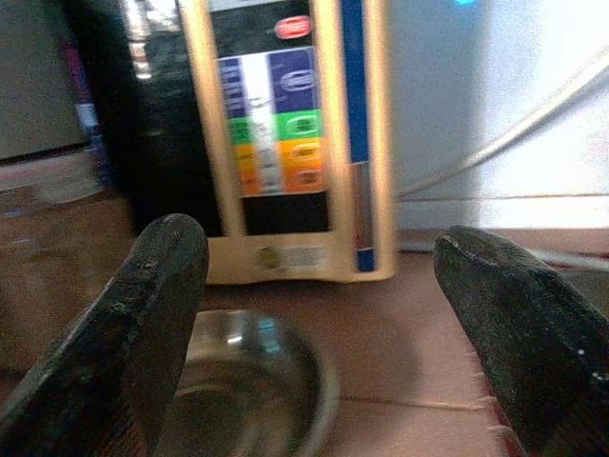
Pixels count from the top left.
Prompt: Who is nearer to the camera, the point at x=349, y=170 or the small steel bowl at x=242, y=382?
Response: small steel bowl at x=242, y=382

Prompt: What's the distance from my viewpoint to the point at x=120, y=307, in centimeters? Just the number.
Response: 6.3

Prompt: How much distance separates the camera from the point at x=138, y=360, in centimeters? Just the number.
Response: 6.1

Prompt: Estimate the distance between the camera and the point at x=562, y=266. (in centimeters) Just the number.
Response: 36.1

